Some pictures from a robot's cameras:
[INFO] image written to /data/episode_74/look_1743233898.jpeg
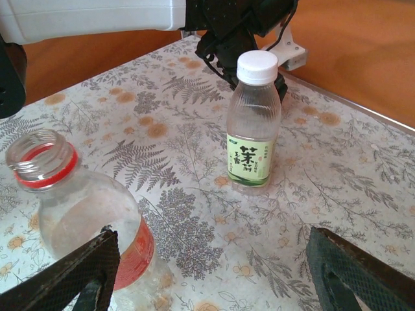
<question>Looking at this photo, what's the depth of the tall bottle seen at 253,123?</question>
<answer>0.275 m.</answer>
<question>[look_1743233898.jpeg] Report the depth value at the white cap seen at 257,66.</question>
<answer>0.237 m.</answer>
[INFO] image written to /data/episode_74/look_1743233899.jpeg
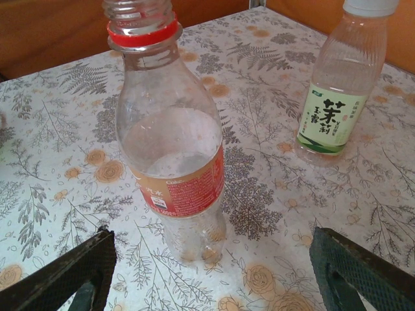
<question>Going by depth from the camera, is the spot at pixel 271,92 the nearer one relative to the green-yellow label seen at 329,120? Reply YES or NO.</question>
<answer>NO.</answer>
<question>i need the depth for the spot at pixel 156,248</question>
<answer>0.278 m.</answer>
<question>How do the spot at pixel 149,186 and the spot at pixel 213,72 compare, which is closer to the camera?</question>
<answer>The spot at pixel 149,186.</answer>
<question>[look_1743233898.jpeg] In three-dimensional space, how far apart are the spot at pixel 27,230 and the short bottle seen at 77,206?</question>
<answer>0.303 m.</answer>
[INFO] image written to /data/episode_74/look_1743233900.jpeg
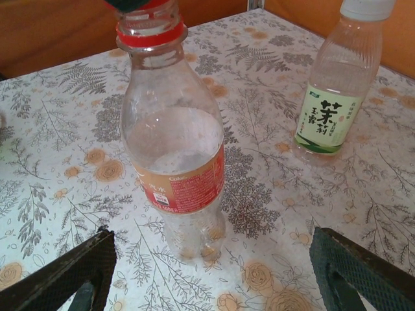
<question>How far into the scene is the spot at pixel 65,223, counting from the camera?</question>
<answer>0.306 m.</answer>
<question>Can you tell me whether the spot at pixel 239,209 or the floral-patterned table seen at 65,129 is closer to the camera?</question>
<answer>The spot at pixel 239,209.</answer>
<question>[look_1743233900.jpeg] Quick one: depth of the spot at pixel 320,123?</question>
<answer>0.288 m.</answer>
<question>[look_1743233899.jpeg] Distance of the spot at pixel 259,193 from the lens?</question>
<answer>0.314 m.</answer>
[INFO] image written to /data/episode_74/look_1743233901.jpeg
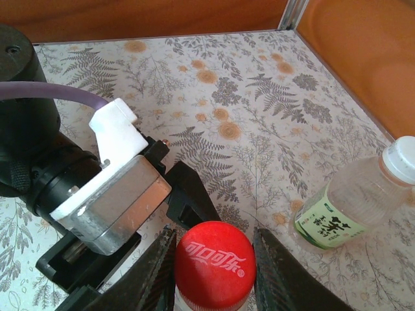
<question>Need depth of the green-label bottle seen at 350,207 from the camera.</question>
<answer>0.249 m.</answer>
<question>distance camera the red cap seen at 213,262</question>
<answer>0.084 m.</answer>
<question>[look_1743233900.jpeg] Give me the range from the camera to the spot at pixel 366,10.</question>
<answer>0.206 m.</answer>
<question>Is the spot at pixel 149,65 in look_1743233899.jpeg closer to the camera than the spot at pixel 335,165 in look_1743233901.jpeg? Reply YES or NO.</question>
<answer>YES.</answer>
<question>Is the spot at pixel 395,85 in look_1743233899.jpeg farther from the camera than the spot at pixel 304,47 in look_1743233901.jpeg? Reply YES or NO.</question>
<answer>NO.</answer>
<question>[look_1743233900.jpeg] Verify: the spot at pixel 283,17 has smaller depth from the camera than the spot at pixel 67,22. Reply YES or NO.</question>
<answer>NO.</answer>
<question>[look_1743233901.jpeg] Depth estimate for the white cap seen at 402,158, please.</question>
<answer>0.200 m.</answer>
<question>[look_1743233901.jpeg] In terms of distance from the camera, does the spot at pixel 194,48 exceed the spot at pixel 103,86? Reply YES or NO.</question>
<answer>YES.</answer>
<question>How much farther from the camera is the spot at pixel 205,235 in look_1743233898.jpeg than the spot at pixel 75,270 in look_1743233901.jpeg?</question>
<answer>0.190 m.</answer>
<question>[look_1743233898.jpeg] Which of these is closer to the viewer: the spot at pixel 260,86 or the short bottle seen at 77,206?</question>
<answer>The short bottle seen at 77,206.</answer>
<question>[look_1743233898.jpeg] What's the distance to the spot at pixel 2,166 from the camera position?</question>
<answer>0.454 m.</answer>
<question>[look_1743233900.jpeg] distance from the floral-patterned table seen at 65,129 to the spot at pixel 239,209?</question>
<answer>0.323 m.</answer>
